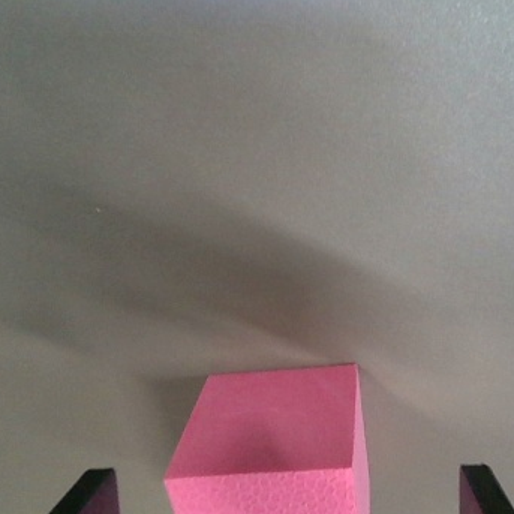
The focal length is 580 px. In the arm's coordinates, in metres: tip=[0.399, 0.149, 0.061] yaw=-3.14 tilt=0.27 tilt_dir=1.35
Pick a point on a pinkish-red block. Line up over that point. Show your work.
Pinkish-red block: at (267, 478)
Going straight down, the gripper lands at: (309, 352)
Offset right in the image: about -0.008 m
Offset up in the image: about -0.008 m
Image right, in the arm's axes = (cos(yaw), sin(yaw)) = (cos(-3.14), sin(-3.14)) = (-1.000, -0.002)
Image up, in the arm's axes = (-sin(yaw), cos(yaw)) = (0.002, -1.000)
Move = offset right * image right + offset up * image up = -0.008 * (-1.000, -0.002) + (-0.008) * (0.002, -1.000) = (0.008, 0.008) m
Goal = tip + move = (0.399, 0.149) + (0.008, 0.008) = (0.407, 0.157) m
Length of the move = sqrt(0.008^2 + 0.008^2) = 0.011 m
Lined up before the move (within 0.02 m)? 0.011 < 0.02, so yes
